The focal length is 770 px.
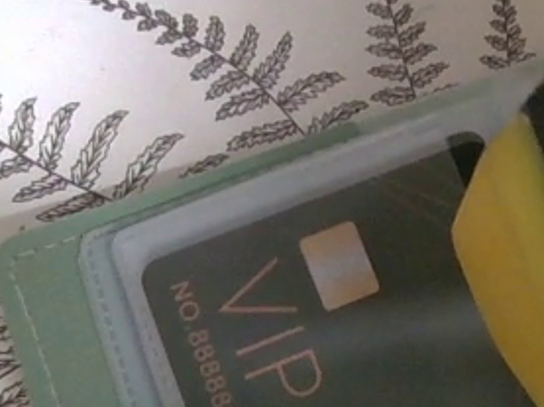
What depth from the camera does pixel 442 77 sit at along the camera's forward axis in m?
0.125

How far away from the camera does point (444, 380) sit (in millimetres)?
108

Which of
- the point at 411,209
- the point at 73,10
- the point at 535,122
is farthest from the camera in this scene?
the point at 73,10

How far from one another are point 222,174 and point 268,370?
0.101 feet

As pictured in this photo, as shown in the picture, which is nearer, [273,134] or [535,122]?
[535,122]

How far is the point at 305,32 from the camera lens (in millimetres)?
128

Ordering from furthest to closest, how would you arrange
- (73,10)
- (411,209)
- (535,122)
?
1. (73,10)
2. (411,209)
3. (535,122)

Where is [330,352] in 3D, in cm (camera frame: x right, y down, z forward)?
(0.9, 2.1, 11.0)

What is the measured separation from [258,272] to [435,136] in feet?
0.109

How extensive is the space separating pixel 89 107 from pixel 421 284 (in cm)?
6.1

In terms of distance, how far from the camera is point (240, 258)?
114mm

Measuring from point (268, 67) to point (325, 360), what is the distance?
0.161 ft

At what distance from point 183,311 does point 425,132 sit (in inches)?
1.76

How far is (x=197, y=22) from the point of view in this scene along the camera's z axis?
0.130 metres

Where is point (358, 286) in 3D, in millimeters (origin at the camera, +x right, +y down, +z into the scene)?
(13, 12, 111)

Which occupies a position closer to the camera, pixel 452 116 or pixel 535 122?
pixel 535 122

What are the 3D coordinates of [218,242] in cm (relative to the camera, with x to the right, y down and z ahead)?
(-0.8, 0.6, 11.5)

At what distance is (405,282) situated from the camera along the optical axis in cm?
11.0

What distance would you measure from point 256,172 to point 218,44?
0.025m

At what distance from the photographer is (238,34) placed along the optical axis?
12.9 centimetres

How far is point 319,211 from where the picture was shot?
11.3 centimetres

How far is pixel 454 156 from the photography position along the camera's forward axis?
0.368ft
